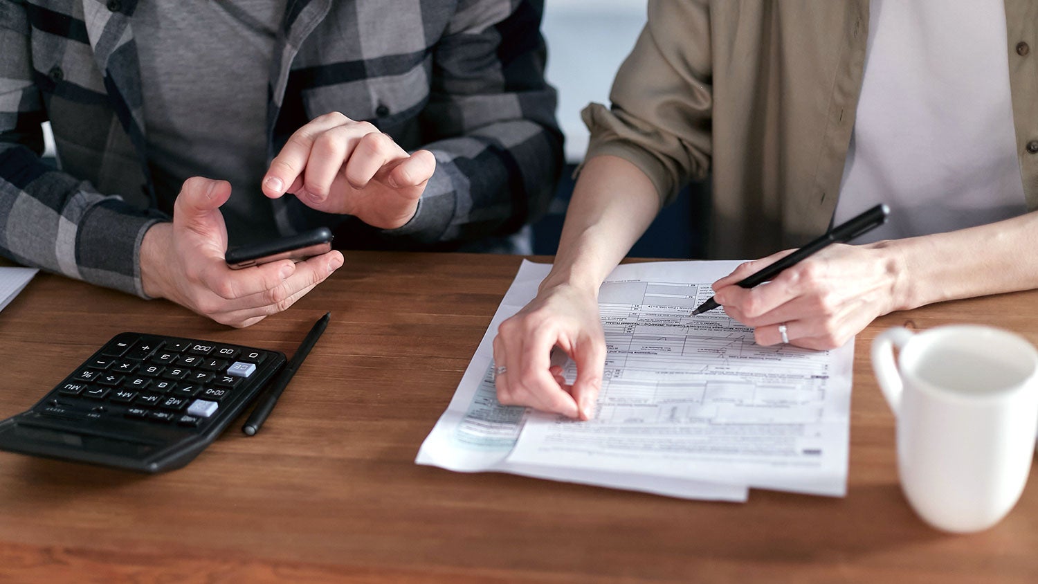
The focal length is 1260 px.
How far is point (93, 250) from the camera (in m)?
1.013
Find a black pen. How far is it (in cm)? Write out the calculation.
Pixel: (811, 248)
Edge pixels: (693, 312), (888, 209)
Span in pixels = sqrt((888 - 693)^2 + (312 - 209)^2) = 221 px
Real span ≈ 13.8 cm
Distance = focal length * real span / span in pixels = 1260 * 13.8 / 221 = 78.7 cm
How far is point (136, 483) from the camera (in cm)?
77.3
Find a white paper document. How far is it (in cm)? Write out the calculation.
Pixel: (666, 401)
Edge pixels: (454, 398), (849, 401)
Span in pixels = sqrt((849 - 454)^2 + (401 - 398)^2) = 395 px
Real span ≈ 24.4 cm
Distance = focal length * real span / span in pixels = 1260 * 24.4 / 395 = 77.8 cm
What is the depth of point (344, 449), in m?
0.785
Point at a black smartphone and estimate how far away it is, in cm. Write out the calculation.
Pixel: (281, 249)
Edge pixels: (225, 259), (331, 238)
Span in pixels = sqrt((331 - 225)^2 + (259 - 238)^2) = 108 px
Real span ≈ 7.5 cm
Distance = focal length * real span / span in pixels = 1260 * 7.5 / 108 = 87.5 cm
